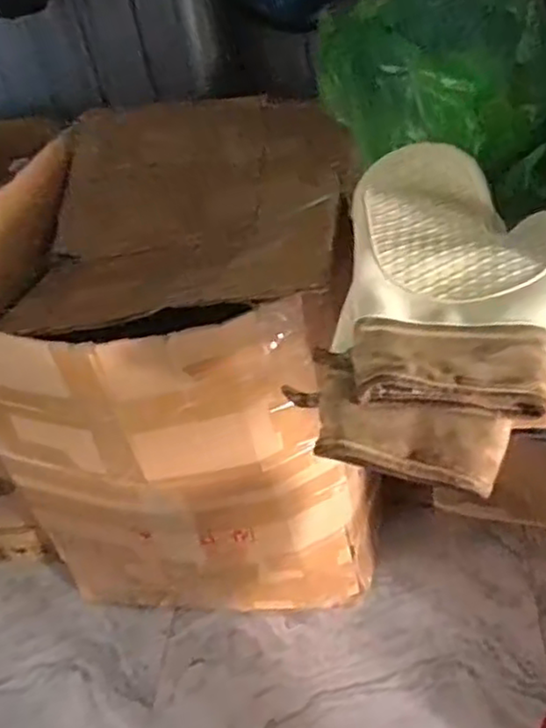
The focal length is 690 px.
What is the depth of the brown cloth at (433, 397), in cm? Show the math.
Edges: (282, 392), (545, 405)
Physical size ~ 18.0 cm
Size in pixels = sqrt((545 - 282)**2 + (405 - 392)**2) = 263 px
Depth = focal length * physical size / size in pixels = 690 * 18.0 / 263 = 47.2 cm
